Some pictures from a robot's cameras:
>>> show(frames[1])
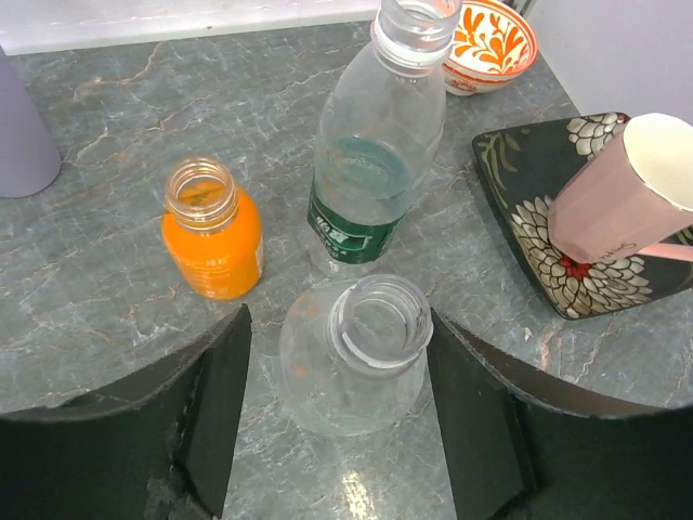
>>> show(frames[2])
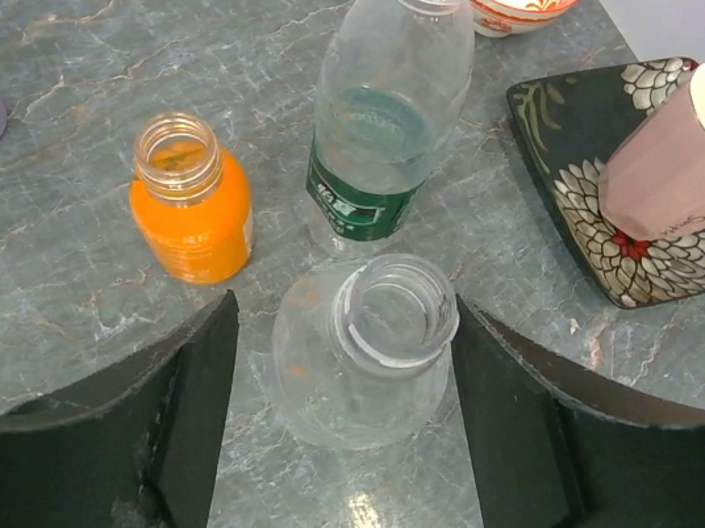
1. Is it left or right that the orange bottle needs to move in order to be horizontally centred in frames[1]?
Right
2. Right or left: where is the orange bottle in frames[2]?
Left
